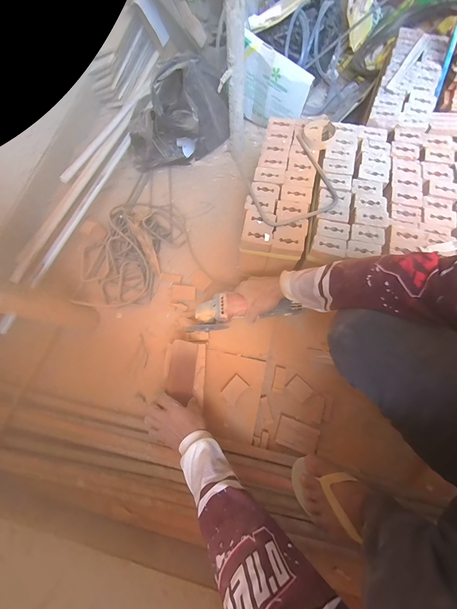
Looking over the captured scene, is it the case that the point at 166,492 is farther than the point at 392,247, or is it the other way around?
the point at 166,492

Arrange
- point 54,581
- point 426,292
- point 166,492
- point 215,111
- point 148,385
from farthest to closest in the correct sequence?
point 215,111 > point 148,385 > point 166,492 > point 54,581 > point 426,292

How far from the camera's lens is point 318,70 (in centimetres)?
77.7

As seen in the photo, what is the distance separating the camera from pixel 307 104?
84.5 cm

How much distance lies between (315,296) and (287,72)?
644 mm

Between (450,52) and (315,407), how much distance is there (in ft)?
3.000

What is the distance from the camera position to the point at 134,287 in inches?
27.69

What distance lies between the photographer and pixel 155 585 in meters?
0.403

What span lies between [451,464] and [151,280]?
27.92 inches

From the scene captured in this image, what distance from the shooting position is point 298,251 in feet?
1.539

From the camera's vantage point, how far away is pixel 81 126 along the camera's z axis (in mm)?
852

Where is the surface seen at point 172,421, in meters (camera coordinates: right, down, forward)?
(-0.109, 0.227, 0.463)

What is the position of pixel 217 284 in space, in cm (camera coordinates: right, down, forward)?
(-3.1, -5.8, 70.2)

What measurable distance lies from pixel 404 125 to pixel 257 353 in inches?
25.27

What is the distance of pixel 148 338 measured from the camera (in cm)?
66.5

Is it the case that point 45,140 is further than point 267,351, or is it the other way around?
point 45,140

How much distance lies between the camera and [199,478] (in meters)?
0.388

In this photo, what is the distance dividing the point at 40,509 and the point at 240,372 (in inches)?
20.33

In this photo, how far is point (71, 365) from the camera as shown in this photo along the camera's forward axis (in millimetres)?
634

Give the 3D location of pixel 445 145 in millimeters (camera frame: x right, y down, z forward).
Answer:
(489, -360, 539)

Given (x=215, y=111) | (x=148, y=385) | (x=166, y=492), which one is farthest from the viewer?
(x=215, y=111)

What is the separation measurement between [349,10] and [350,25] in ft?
0.128
